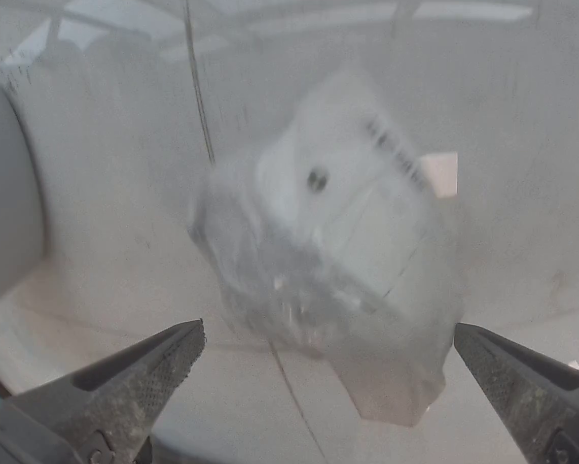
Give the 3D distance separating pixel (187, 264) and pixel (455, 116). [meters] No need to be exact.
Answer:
0.17m
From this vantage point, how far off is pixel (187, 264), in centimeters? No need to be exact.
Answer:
17cm
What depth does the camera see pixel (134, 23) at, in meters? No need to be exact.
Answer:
0.11m
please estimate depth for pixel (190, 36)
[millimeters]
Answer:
106mm
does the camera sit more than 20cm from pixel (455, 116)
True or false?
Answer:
false
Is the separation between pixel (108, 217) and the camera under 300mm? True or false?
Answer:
true
